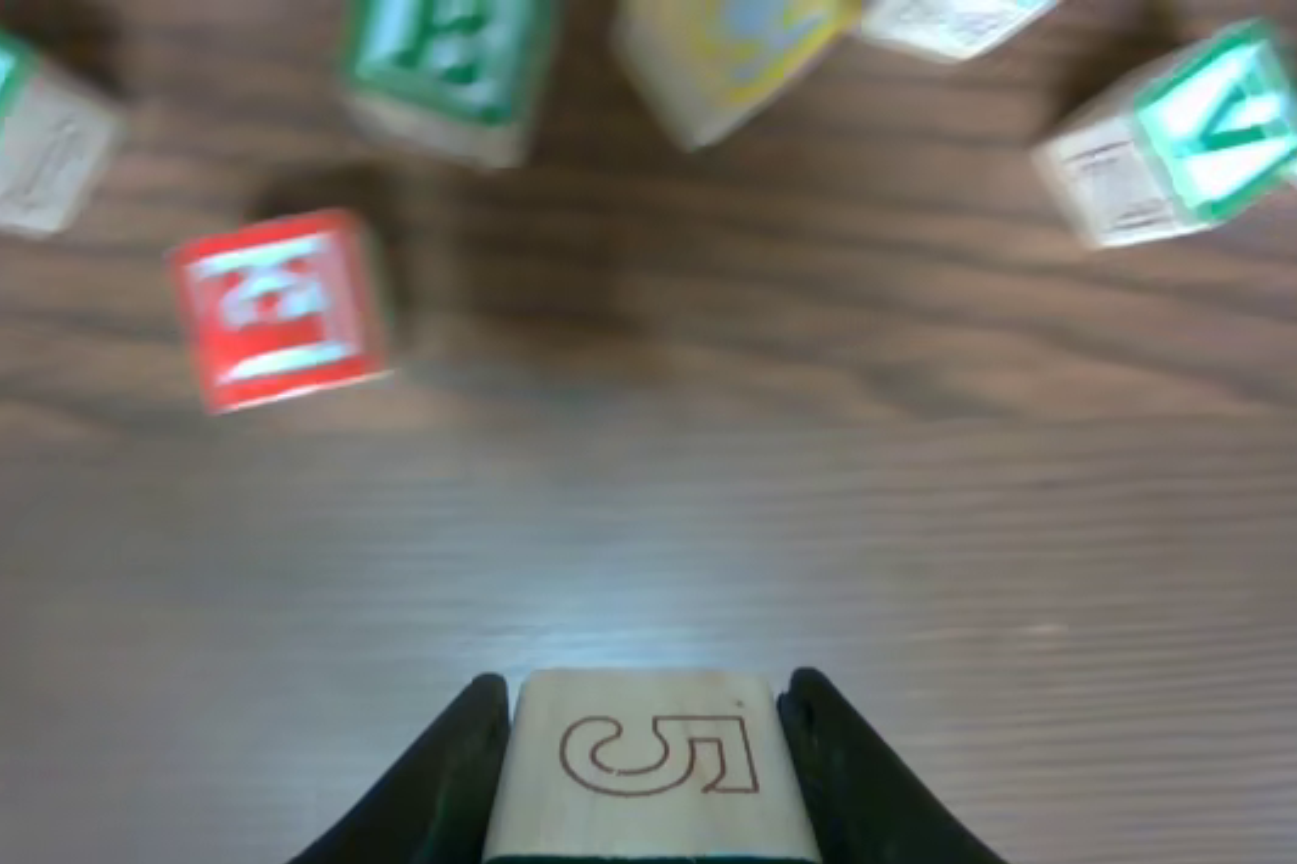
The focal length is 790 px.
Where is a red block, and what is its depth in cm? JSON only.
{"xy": [285, 310], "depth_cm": 13.9}
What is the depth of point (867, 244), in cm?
17.8
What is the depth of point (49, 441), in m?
0.166
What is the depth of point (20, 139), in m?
0.137
